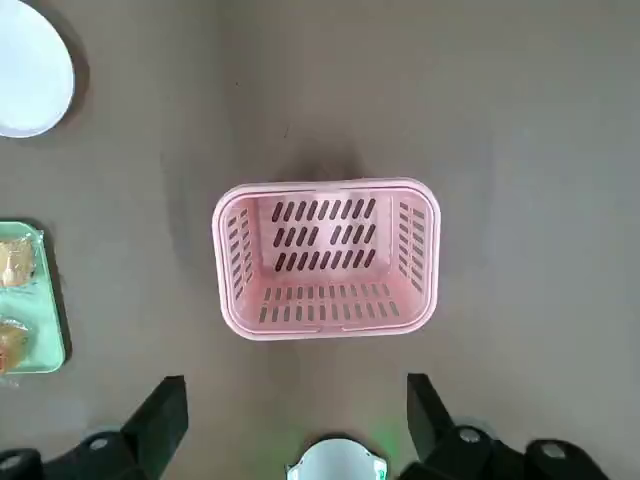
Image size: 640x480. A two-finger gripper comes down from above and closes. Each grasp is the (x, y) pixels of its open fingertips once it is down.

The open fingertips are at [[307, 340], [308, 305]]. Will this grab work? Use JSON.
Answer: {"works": true}

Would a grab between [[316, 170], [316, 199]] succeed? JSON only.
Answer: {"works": true}

